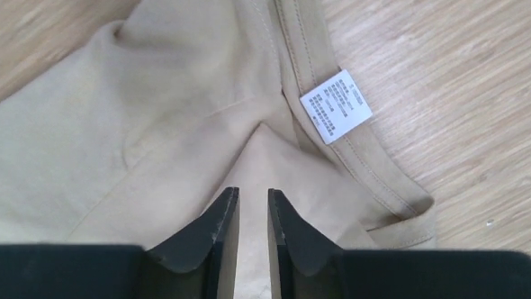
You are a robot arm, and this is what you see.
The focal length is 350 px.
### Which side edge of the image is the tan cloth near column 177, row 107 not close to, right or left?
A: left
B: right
B

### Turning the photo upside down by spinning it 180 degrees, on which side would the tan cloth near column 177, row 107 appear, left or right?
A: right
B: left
A

